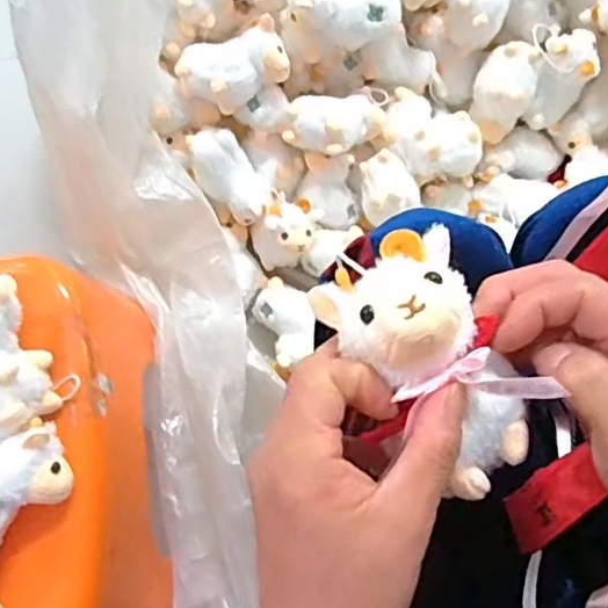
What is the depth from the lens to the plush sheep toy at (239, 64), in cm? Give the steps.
Edges: (182, 88), (289, 58)
True size parallel to the image plane ≈ 12.5 cm
Size in the image = √((289 - 182)² + (88 - 58)²) = 111 px
Focal length ≈ 680 px
Distance = focal length · true size / size in the image = 680 · 12.5 / 111 = 76.6 cm
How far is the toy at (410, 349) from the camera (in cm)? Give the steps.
Edges: (335, 269), (490, 489)
True size parallel to the image plane ≈ 11.3 cm
Size in the image = √((490 - 335)² + (489 - 269)²) = 269 px
Distance = focal length · true size / size in the image = 680 · 11.3 / 269 = 28.6 cm
